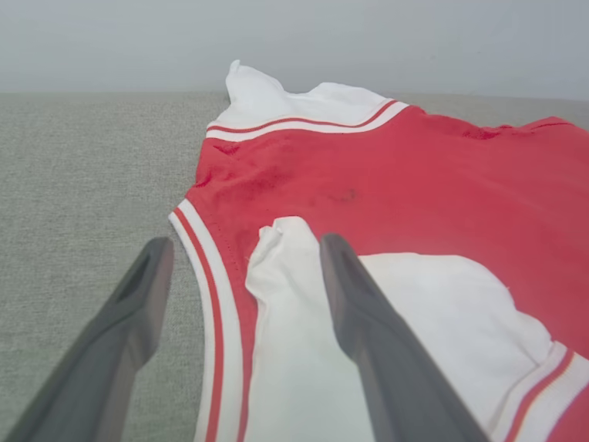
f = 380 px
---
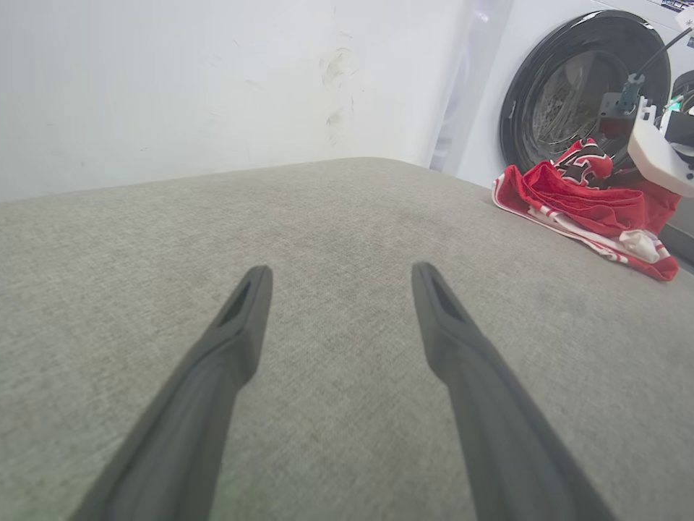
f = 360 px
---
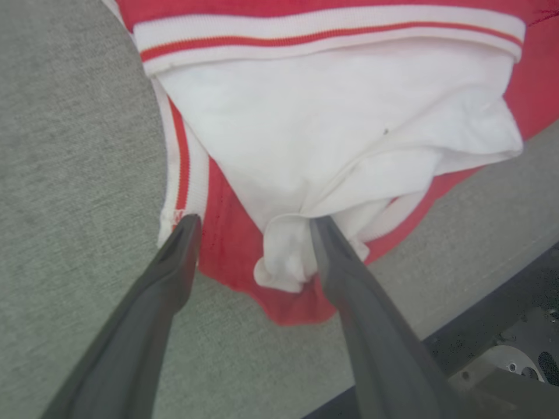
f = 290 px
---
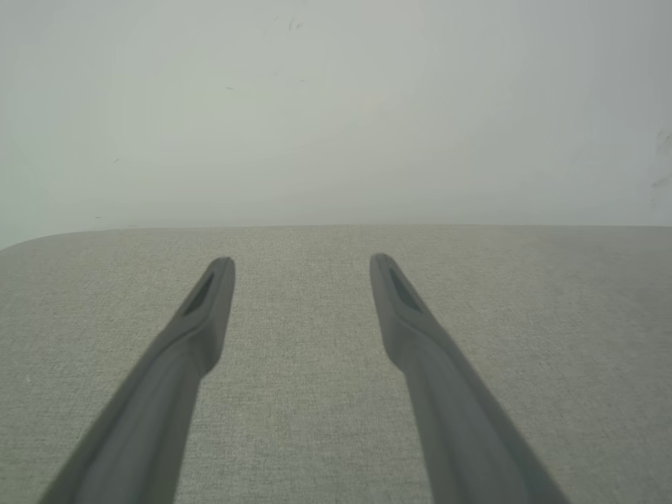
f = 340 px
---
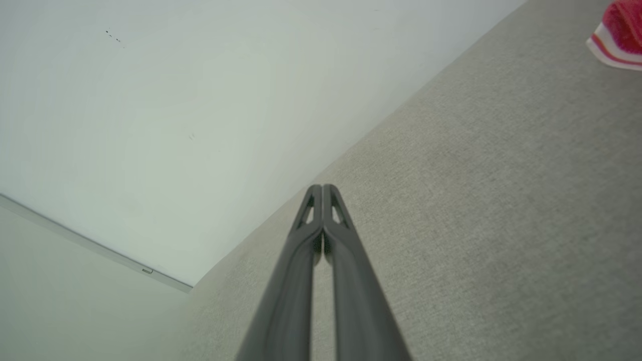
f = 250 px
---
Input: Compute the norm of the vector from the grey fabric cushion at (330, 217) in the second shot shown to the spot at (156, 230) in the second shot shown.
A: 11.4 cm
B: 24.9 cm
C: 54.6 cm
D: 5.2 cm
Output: A
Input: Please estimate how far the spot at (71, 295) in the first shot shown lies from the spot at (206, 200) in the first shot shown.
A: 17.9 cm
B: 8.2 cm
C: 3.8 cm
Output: B
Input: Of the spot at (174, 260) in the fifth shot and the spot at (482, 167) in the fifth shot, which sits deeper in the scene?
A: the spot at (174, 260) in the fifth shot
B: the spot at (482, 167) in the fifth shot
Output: A
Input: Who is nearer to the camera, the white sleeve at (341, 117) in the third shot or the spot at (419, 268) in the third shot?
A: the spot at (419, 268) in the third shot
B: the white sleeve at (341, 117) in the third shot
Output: B
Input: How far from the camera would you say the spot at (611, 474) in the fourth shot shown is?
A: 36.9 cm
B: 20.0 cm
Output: B
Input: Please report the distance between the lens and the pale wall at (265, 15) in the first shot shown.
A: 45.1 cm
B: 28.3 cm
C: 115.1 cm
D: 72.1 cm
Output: A
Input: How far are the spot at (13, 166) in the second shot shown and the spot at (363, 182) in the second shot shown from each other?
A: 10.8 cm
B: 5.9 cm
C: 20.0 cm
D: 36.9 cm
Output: D
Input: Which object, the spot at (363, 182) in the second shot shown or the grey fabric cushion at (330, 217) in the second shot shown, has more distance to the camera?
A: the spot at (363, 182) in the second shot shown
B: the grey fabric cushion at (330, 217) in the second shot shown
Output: A
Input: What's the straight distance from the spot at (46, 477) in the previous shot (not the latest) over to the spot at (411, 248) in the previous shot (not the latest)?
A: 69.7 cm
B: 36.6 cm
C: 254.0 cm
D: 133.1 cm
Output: B
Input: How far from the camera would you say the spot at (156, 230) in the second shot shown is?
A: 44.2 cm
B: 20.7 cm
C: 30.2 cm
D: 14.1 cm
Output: B
